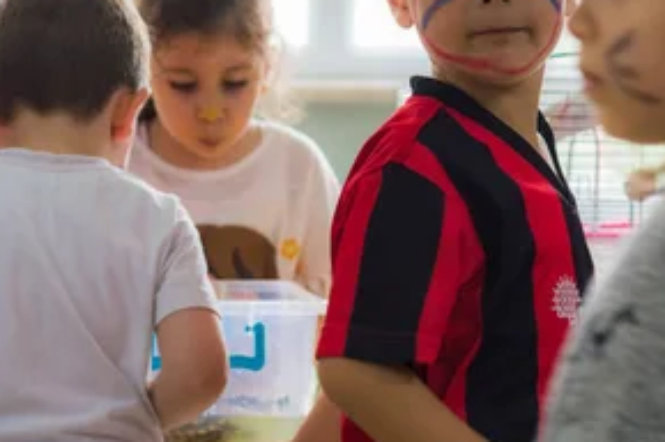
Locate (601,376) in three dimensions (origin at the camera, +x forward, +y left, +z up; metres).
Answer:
(0.93, -0.15, -0.08)

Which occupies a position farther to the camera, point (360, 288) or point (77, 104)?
point (77, 104)

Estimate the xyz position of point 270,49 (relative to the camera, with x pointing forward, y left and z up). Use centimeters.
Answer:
(276, 10, 28)

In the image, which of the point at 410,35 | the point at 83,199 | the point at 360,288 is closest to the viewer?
the point at 360,288

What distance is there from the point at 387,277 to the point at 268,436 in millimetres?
564

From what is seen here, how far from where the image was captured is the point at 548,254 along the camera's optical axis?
1.50 m

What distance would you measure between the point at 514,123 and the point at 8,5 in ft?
1.95

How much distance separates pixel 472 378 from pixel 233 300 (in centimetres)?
72

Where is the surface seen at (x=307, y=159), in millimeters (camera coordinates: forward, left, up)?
(2892, 44, 105)

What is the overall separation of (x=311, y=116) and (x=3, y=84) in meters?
2.11

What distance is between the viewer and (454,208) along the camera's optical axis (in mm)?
1467

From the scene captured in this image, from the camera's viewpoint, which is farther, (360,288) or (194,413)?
(194,413)

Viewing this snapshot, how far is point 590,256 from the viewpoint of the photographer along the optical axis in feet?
5.10

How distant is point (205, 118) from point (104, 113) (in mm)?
872

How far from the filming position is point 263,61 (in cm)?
270

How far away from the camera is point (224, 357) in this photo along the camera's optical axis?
176 centimetres

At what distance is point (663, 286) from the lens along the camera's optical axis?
91 centimetres

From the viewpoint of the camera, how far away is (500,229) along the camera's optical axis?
1484mm

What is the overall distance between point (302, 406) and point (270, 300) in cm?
26

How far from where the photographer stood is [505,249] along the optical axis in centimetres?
148

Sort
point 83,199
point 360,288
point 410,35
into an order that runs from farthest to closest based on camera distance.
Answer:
point 410,35
point 83,199
point 360,288

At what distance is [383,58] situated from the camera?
13.2ft
